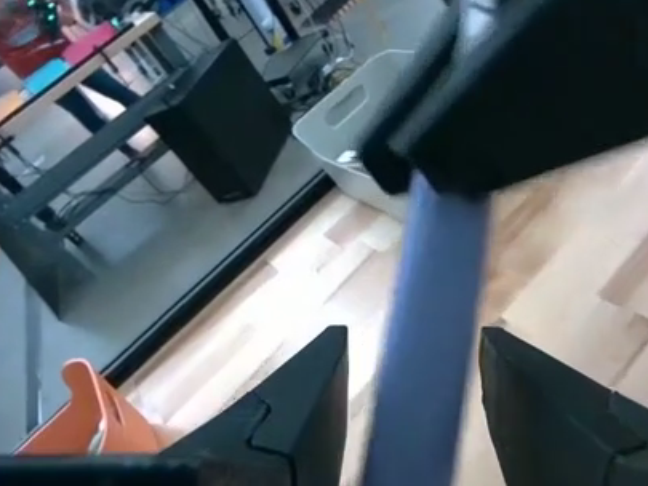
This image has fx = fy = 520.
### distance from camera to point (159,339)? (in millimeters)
about 526 millimeters

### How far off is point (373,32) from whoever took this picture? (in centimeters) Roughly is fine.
about 334 centimeters

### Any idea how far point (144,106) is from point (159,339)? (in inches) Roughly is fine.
about 91 inches

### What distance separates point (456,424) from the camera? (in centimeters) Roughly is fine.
about 7 centimeters

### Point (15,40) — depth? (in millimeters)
about 2749 millimeters

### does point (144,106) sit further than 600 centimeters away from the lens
no

